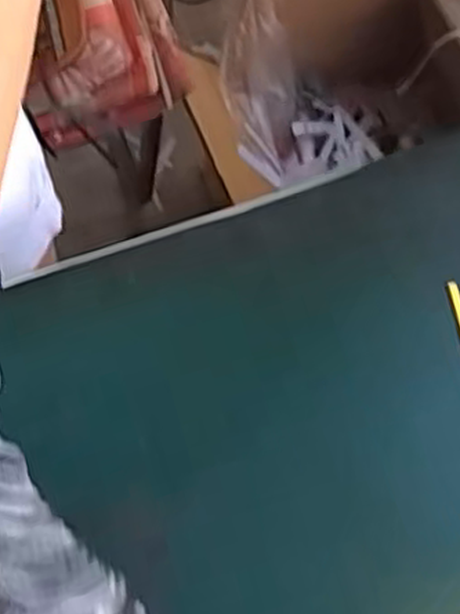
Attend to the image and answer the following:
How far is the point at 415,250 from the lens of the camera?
19.61 inches

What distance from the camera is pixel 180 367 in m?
0.469

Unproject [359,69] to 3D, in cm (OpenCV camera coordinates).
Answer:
(18.2, -33.0, 113.9)

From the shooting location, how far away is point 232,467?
460 mm

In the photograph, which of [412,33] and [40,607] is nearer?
[40,607]

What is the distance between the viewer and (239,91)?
968 mm

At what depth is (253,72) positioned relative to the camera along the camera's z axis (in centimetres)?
98.0

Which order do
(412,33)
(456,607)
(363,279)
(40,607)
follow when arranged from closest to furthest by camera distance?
(40,607) < (456,607) < (363,279) < (412,33)

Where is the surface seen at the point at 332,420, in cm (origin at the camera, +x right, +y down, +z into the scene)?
(5.4, 5.8, 47.6)

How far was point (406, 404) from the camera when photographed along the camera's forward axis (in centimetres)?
47.8

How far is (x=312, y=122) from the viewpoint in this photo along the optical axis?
1054 mm

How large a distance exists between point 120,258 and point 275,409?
118 millimetres

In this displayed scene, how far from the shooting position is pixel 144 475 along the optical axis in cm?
44.6

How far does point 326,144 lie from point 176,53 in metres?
0.362

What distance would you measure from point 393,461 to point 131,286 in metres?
0.166

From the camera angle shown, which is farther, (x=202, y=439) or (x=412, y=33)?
(x=412, y=33)

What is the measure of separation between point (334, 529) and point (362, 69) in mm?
819

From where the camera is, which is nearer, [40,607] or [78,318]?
[40,607]

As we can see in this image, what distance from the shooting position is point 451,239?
1.641 feet

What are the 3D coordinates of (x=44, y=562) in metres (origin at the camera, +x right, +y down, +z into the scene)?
(-0.055, 0.074, 0.261)

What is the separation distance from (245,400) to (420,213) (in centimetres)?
15.2

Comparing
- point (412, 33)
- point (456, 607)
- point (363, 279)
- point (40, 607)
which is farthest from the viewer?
point (412, 33)

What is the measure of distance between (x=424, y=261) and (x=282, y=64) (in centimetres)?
56.5
